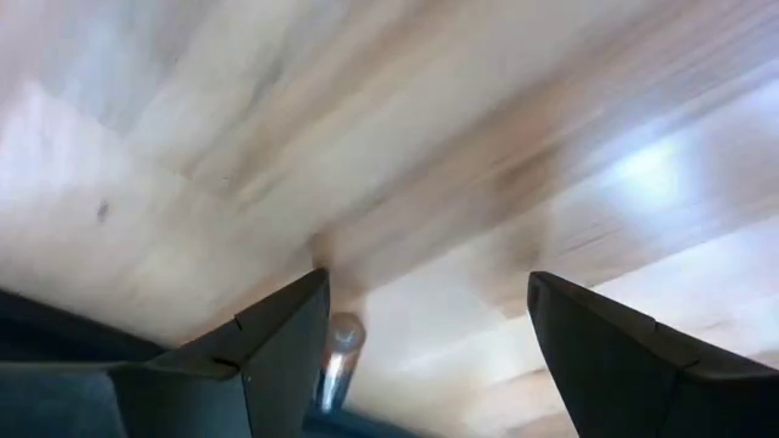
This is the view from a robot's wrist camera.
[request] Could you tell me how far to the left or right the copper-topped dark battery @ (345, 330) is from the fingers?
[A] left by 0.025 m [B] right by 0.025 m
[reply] [A]
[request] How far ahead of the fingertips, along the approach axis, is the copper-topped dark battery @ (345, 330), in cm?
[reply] 1.0 cm
